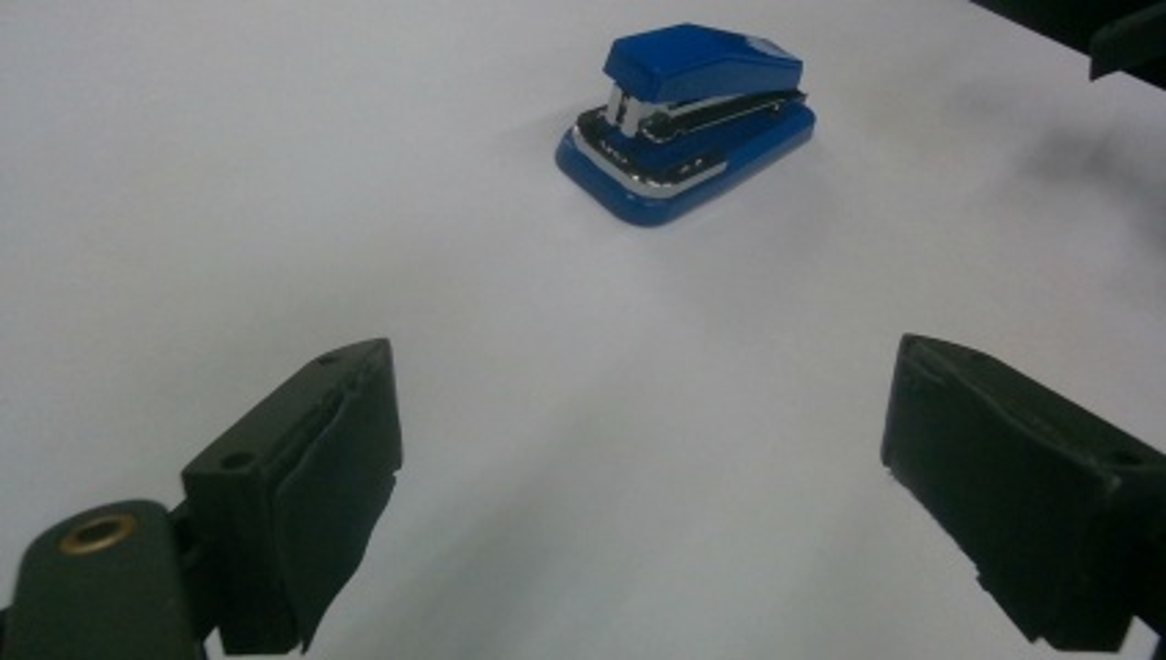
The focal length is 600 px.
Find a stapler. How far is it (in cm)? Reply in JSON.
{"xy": [705, 116], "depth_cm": 23.9}
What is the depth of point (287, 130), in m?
0.224
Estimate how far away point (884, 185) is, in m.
0.283
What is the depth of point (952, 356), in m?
0.083
